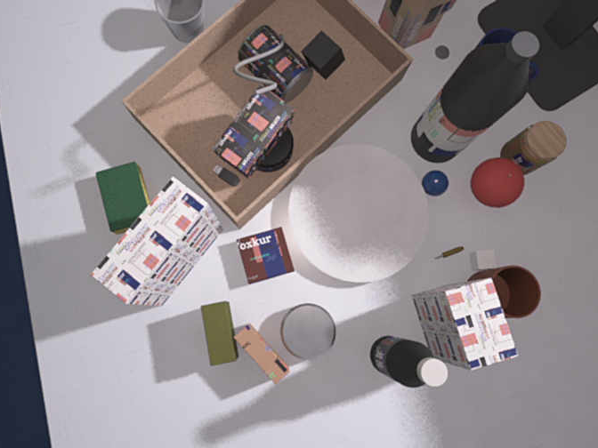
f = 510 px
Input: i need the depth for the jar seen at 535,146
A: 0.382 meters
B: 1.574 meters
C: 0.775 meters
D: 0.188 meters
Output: C
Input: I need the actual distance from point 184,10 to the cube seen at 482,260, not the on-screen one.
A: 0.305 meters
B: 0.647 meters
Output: B
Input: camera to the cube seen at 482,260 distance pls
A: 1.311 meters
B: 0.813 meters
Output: B
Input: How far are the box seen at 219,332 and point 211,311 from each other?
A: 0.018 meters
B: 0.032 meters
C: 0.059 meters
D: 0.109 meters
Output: B
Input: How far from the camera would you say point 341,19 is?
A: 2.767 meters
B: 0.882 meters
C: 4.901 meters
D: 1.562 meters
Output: B
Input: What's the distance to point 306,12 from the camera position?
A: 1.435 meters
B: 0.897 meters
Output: B
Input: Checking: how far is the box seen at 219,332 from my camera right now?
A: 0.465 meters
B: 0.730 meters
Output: B
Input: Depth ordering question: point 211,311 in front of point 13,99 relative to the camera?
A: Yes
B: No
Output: A
